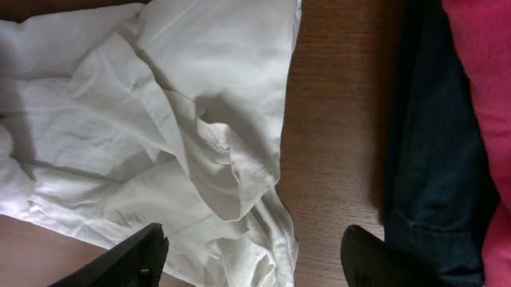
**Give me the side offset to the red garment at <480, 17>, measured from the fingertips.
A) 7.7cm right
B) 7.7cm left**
A)

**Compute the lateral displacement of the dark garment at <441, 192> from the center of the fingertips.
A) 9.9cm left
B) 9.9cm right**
B)

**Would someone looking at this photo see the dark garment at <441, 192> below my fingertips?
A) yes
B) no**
B)

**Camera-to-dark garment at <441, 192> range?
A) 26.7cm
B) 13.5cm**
B)

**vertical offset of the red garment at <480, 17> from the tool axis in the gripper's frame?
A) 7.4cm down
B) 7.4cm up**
B)

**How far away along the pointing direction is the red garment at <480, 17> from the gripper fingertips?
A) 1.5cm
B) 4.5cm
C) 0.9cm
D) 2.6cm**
D)

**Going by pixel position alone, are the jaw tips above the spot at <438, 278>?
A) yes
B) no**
A)

